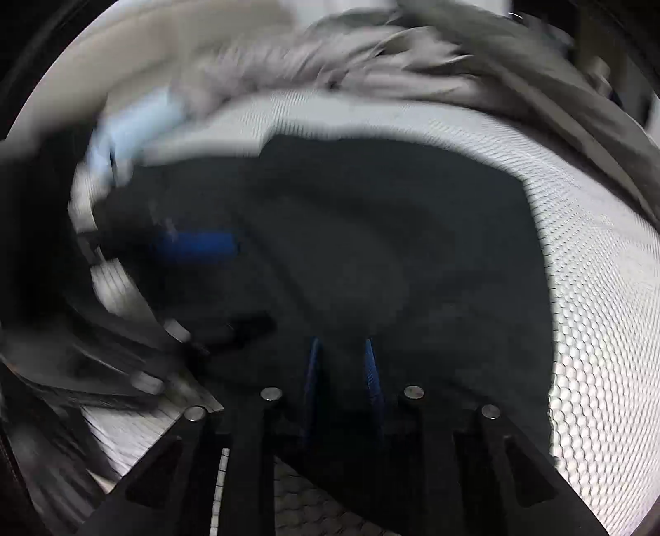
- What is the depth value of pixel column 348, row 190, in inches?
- 8.1in
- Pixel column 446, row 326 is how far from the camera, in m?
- 0.133m
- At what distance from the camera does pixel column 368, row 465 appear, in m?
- 0.089m
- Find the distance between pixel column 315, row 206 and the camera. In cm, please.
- 19.8cm
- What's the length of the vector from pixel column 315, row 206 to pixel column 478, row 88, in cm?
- 52.2cm
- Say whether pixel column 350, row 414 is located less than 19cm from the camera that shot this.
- yes
